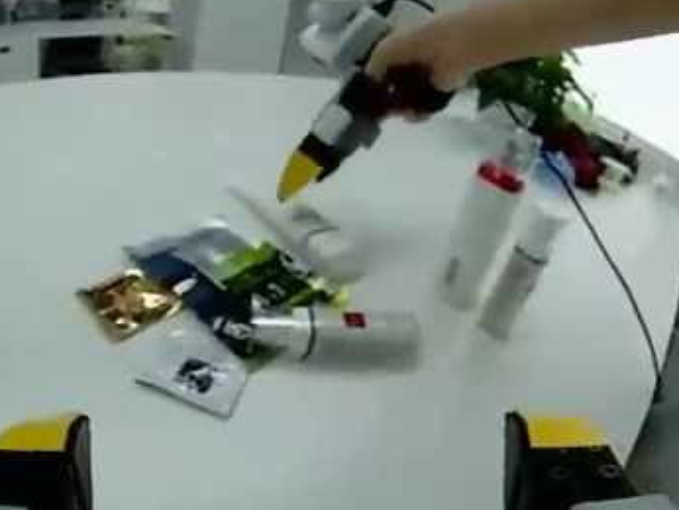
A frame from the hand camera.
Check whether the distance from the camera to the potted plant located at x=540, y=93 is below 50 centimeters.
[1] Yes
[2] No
[2]
